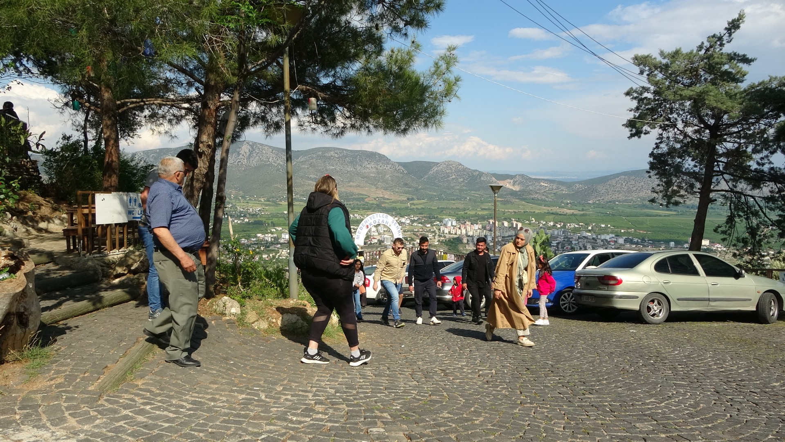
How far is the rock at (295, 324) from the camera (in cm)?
784.8
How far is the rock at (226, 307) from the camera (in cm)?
775.8
